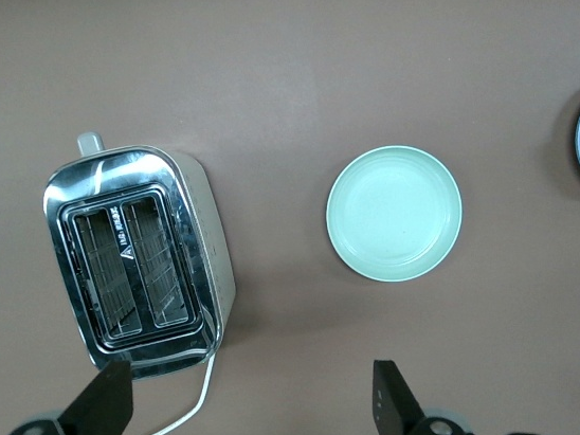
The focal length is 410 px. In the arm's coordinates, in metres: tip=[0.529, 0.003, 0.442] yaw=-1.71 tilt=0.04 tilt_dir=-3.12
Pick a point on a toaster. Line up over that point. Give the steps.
Toaster: pixel (131, 212)
Going straight down, the gripper lands at: (271, 217)
Offset right in the image ≈ -0.146 m
Offset up in the image ≈ 0.032 m
Image right, in the arm's axes = (cos(yaw), sin(yaw)) = (cos(-1.71), sin(-1.71)) = (-0.139, -0.990)
Image up, in the arm's axes = (-sin(yaw), cos(yaw)) = (0.990, -0.139)
Move = offset right × image right + offset up × image up = -0.146 × (-0.139, -0.990) + 0.032 × (0.990, -0.139) = (0.052, 0.140) m
Target = tip + move = (0.529, 0.003) + (0.052, 0.140) = (0.581, 0.143) m
Distance to move = √(0.052² + 0.140²) = 0.149 m
Lined up before the move (within 0.02 m)? 0.149 ≥ 0.02, so no
